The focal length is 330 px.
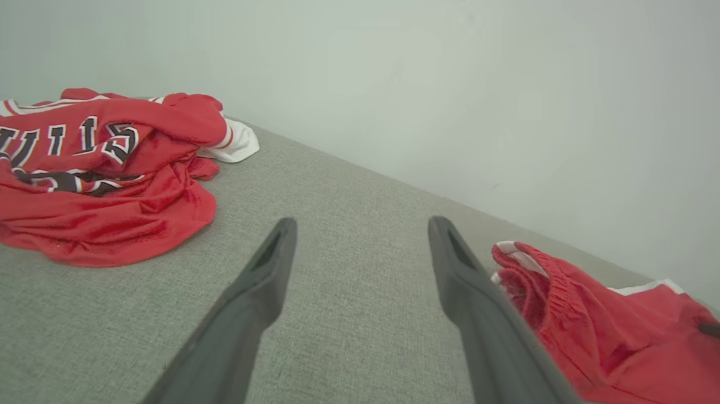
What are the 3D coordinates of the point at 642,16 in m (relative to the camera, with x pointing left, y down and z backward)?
(-0.449, -0.296, -0.505)

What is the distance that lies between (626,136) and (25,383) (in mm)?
808

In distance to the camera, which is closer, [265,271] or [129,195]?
[265,271]

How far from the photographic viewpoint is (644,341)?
262 millimetres

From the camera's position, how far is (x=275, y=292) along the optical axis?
82 mm

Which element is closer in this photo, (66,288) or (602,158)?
(66,288)

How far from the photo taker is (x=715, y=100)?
541mm

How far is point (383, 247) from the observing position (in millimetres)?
303

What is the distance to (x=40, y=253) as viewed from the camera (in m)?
0.19

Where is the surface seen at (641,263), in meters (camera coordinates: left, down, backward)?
(-0.618, 0.135, -0.683)

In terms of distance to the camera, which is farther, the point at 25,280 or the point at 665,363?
the point at 665,363

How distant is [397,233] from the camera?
1.089 feet

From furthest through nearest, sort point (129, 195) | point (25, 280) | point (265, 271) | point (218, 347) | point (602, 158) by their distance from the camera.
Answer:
point (602, 158)
point (129, 195)
point (25, 280)
point (265, 271)
point (218, 347)

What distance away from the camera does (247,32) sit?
1.853 ft

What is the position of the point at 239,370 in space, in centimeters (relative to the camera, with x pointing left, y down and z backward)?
(2.4, 3.4, -6.2)

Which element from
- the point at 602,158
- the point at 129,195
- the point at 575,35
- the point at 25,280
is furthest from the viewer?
the point at 602,158

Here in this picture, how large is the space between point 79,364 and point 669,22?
0.82 m

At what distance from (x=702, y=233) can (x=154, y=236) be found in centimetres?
95.6

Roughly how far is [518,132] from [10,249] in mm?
669

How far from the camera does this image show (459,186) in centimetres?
64.9

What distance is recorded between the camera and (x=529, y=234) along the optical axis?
0.48 metres

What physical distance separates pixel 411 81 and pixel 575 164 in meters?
0.35
